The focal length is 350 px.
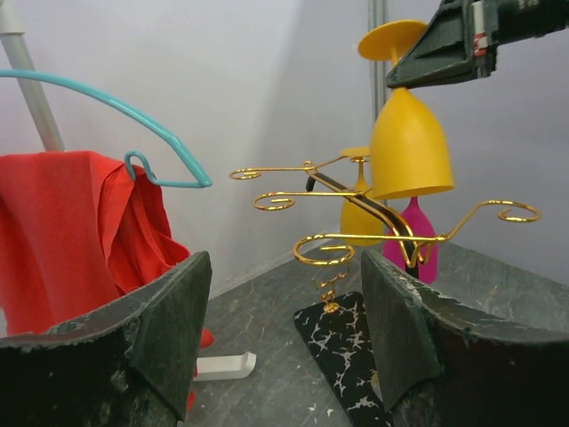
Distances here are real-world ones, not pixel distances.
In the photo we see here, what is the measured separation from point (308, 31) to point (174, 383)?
2.434 feet

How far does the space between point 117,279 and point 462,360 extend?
1.054 feet

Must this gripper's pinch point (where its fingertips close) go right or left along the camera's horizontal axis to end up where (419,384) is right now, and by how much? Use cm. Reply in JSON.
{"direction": "right", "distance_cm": 3.3}

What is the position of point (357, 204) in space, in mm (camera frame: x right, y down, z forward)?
(82, -11, 423)

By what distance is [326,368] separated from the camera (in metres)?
0.514

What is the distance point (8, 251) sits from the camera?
0.374 metres

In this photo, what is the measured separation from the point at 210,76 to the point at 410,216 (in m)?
0.412

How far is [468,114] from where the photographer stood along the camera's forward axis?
2.402ft

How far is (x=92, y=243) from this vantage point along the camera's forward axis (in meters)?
0.348

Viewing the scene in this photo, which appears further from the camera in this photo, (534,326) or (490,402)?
(534,326)

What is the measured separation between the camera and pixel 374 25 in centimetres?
79.7

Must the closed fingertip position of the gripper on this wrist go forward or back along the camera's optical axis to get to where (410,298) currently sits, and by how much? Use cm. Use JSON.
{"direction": "back", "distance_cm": 5.7}

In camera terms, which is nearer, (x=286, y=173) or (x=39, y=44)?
(x=39, y=44)

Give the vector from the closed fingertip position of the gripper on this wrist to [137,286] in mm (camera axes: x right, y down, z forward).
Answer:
(-144, 52, 183)

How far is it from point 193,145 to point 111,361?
1.946ft

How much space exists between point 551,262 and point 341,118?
0.541 metres

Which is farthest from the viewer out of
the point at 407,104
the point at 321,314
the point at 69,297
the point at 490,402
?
the point at 321,314

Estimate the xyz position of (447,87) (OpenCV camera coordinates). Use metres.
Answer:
(0.342, -0.272, 0.748)

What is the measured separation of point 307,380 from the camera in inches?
20.52

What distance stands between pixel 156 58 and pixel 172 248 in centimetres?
35.4

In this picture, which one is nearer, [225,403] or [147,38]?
[225,403]

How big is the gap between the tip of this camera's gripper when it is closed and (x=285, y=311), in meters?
0.543

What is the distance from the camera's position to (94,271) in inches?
14.49

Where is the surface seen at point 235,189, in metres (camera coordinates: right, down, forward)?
(-0.111, -0.046, 0.701)

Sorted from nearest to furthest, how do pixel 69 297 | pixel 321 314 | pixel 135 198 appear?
pixel 135 198
pixel 69 297
pixel 321 314

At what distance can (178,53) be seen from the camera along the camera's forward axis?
56.6 cm

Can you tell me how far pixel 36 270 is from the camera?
0.388m
